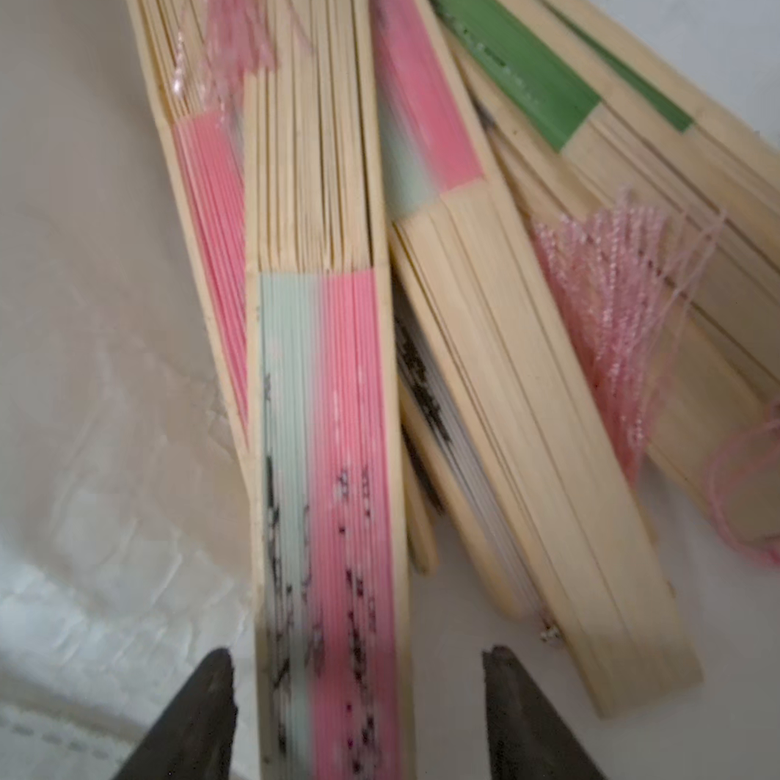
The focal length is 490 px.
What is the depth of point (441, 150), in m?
0.107
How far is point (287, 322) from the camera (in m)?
0.099
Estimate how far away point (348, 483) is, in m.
0.094
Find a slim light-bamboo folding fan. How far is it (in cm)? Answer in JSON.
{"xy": [463, 257], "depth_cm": 10.5}
